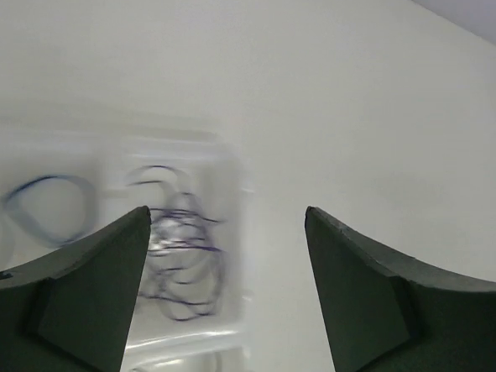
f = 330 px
Depth-wise, along the approach, the white divided tray at (2, 159) lies in front of the fingers by 4.3 inches.
From the hand's current position, the white divided tray at (2, 159) is to the left.
